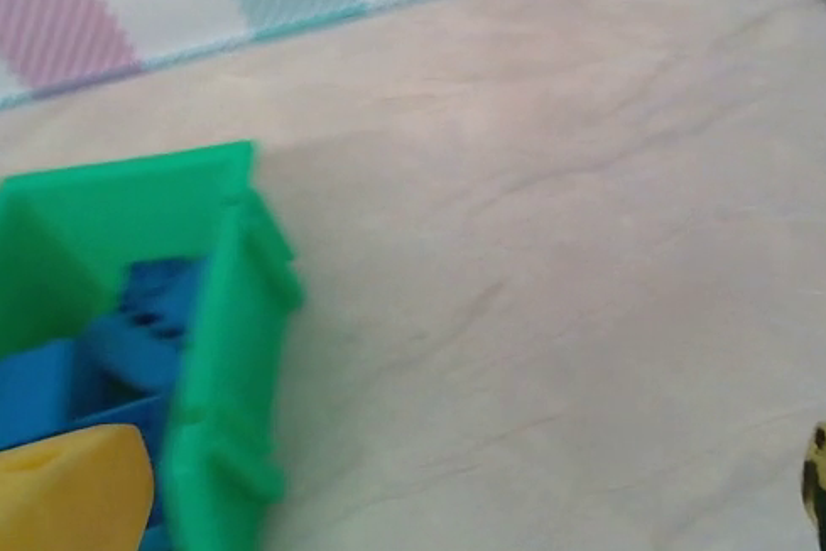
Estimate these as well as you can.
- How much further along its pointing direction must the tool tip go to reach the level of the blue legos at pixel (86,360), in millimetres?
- 139 millimetres.
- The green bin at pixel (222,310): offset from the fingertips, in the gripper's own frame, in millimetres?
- Left: 86 millimetres; down: 60 millimetres; forward: 122 millimetres.
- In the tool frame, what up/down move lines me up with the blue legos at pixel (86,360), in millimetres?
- Down: 97 millimetres.
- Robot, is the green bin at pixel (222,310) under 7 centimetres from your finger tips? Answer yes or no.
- No.
